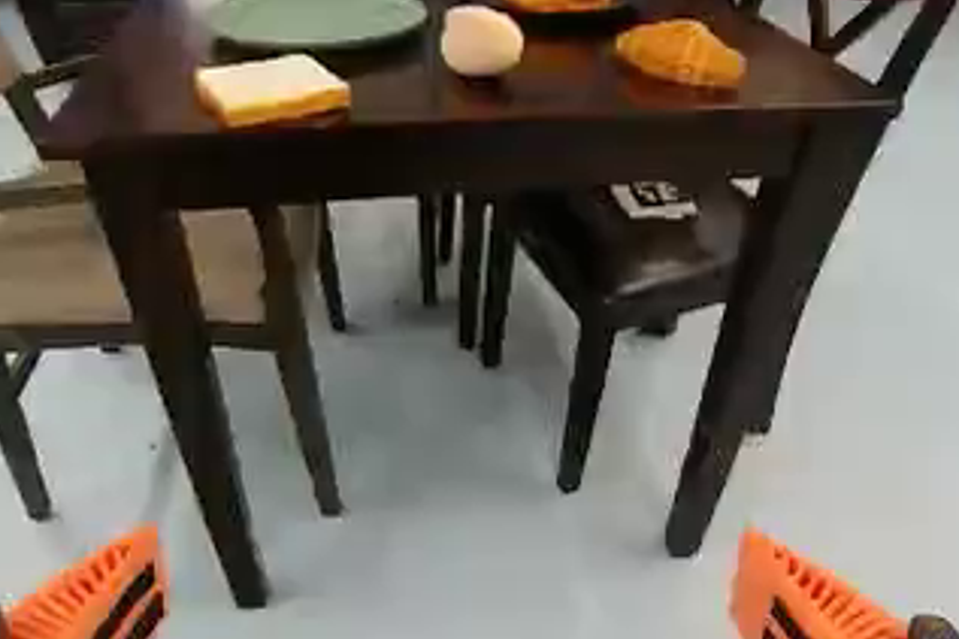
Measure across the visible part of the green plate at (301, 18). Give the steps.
Real size ≈ 24.5 cm
Endpoints: (207, 18), (425, 18)
Size in pixels = 425 - 207 = 218 px
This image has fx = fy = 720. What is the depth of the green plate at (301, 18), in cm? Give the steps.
Depth = focal length · real size / size in pixels = 720 · 24.5 / 218 = 80.9 cm
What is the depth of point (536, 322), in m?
1.60
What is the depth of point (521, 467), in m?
1.28
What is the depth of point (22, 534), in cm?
114.7
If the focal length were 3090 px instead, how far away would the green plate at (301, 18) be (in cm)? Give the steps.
Depth = focal length · real size / size in pixels = 3090 · 24.5 / 218 = 347.3 cm
